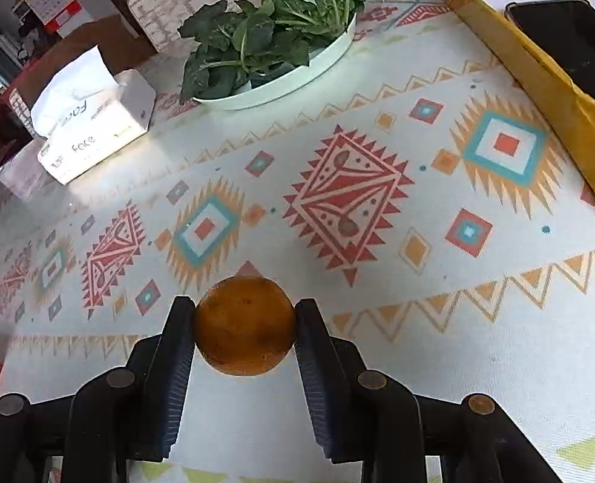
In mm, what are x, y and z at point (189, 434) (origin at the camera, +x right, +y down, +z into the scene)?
(-47, 92, 153)

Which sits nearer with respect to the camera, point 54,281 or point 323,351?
point 323,351

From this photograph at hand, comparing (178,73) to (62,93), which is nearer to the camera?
(62,93)

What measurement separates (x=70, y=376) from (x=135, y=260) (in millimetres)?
96

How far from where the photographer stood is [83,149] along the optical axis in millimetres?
351

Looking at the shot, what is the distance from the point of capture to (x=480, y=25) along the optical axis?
20.0cm

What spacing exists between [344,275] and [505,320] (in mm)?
76

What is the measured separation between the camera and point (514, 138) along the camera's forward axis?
16.7 centimetres

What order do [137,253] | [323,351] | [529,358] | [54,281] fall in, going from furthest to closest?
[54,281]
[137,253]
[529,358]
[323,351]

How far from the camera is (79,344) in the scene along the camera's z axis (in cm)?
21.9

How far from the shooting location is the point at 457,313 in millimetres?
137

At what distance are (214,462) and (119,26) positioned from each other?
0.92 meters

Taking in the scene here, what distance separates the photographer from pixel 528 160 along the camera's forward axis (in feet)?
0.51

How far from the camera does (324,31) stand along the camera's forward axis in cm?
23.8

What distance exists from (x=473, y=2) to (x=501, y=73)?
0.05m

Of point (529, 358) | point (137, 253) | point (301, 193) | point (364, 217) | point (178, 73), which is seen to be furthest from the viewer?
point (178, 73)

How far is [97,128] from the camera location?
0.33 m

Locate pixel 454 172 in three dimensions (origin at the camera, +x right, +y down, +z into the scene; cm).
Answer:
(8.0, -3.3, 17.4)

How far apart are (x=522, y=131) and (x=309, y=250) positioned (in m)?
0.13

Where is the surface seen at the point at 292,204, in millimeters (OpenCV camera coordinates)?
(-3, -21, 209)

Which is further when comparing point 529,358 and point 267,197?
point 267,197

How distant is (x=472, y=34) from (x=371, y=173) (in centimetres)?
15.1

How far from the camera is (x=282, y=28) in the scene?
247 mm
